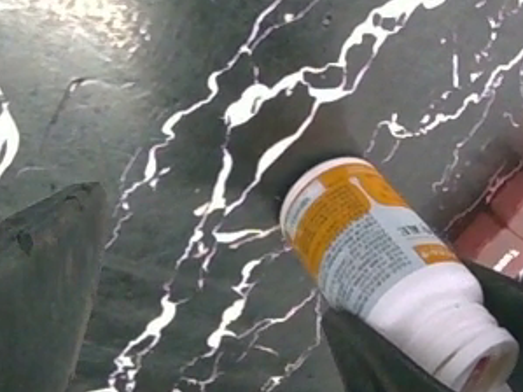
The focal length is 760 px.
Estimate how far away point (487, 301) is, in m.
0.287
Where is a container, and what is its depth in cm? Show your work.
Location: (389, 272)
Edges: (299, 179), (496, 388)
Span in pixels = sqrt((496 - 299)^2 + (388 - 179)^2) = 287 px
Real span: about 11.2 cm
Distance from the camera = focal length * real span / span in pixels = 760 * 11.2 / 287 = 29.7 cm
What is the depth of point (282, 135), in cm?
30.8
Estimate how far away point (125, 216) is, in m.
0.293
